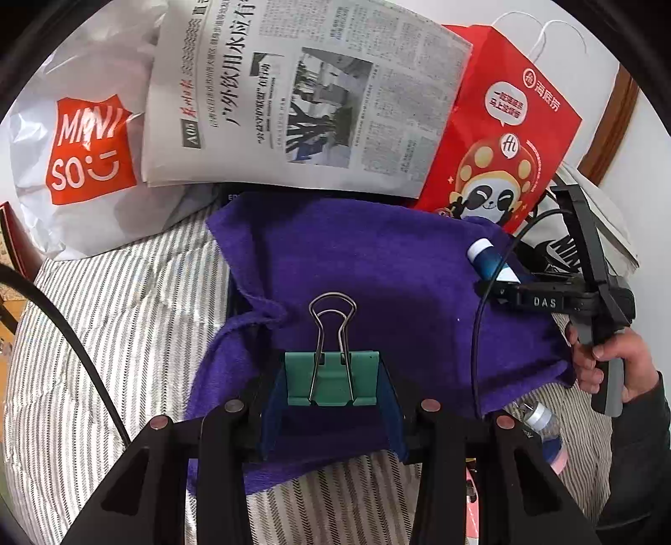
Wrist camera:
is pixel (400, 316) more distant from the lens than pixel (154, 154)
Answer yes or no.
Yes
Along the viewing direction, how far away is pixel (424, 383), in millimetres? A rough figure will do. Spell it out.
One hundred seventy-five millimetres
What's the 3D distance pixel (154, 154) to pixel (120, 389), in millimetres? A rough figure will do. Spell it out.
One hundred forty-nine millimetres
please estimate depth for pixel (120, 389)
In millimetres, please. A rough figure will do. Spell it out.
One hundred twenty-two millimetres
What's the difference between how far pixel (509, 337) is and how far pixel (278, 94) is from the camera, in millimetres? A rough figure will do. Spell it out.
Seventy-three millimetres
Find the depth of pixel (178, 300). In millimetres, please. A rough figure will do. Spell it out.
One hundred seventy-eight millimetres
